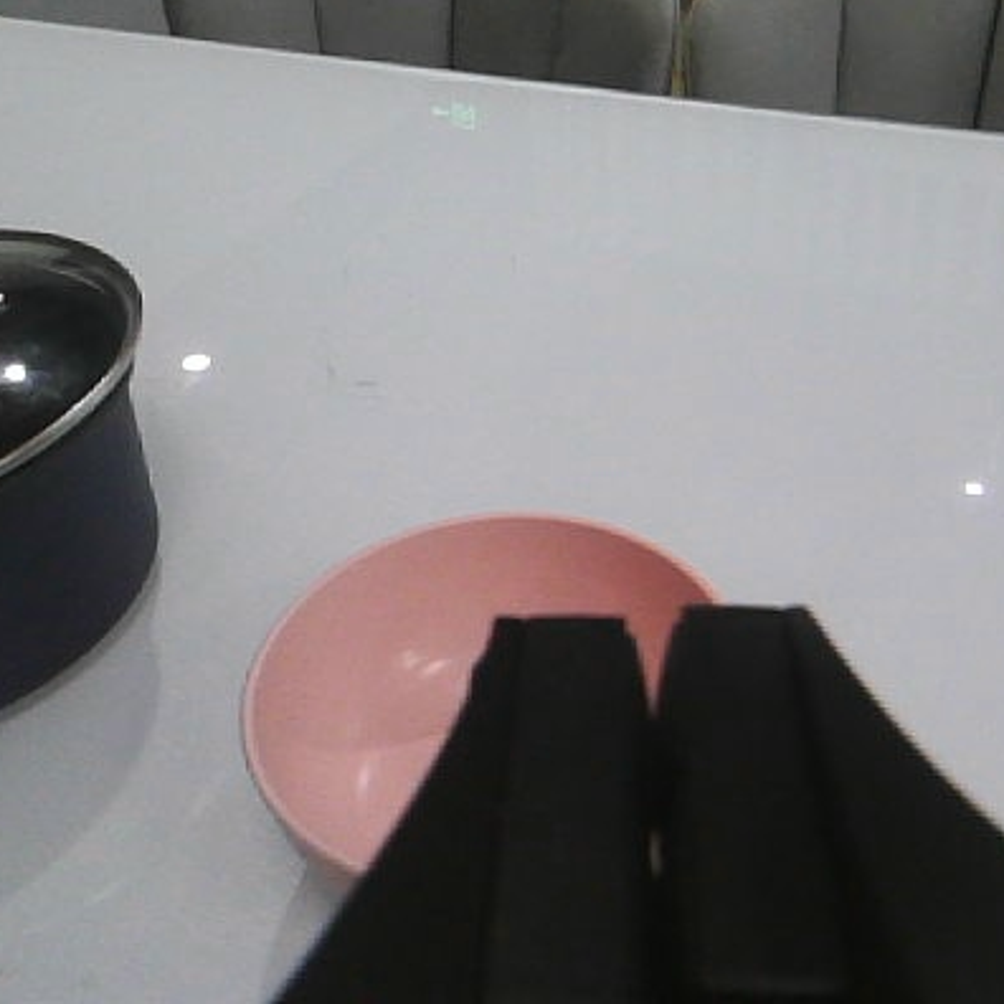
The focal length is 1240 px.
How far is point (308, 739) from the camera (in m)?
0.35
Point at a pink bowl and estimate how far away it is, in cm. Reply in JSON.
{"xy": [358, 680], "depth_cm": 37.2}
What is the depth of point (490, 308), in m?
0.62
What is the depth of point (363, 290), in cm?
63.3
